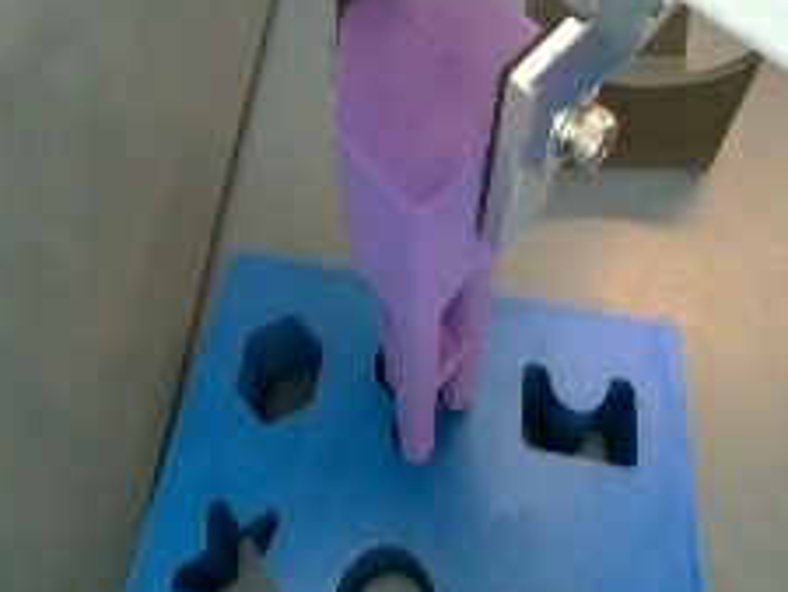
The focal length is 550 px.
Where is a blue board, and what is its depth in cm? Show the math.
Location: (509, 523)
Edge pixels: (162, 472), (688, 472)
Size in the image = 688 - 162 = 526 px
Physical size ~ 23.1 cm
Depth = focal length * physical size / size in the image = 550 * 23.1 / 526 = 24.2 cm
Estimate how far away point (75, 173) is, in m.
0.296
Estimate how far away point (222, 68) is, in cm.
39.4
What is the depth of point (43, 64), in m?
0.299
